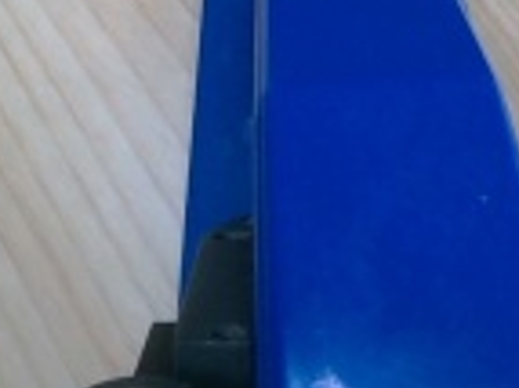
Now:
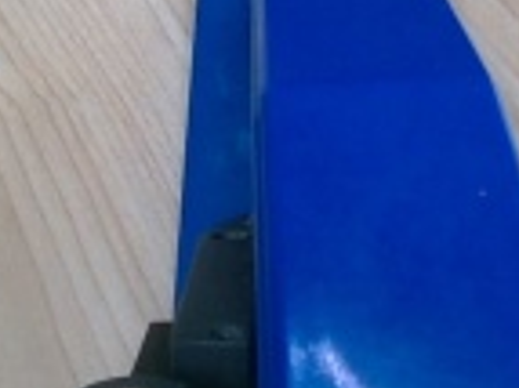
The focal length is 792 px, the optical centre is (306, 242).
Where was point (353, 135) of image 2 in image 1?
moved
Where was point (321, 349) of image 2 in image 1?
moved
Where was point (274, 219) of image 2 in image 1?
on the gripper
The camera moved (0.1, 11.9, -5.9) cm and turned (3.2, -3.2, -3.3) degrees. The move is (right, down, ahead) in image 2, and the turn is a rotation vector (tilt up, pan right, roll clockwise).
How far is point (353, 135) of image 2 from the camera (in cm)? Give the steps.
Match in image 1: it moved, so can't triangulate
Estimated depth ≈ 9.0 cm
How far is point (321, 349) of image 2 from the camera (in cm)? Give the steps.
Match in image 1: it moved, so can't triangulate
Estimated depth ≈ 7.3 cm
